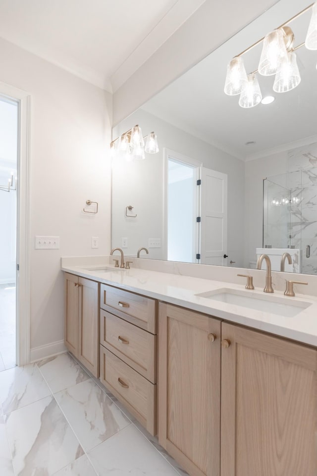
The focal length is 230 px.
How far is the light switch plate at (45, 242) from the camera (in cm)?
203.9
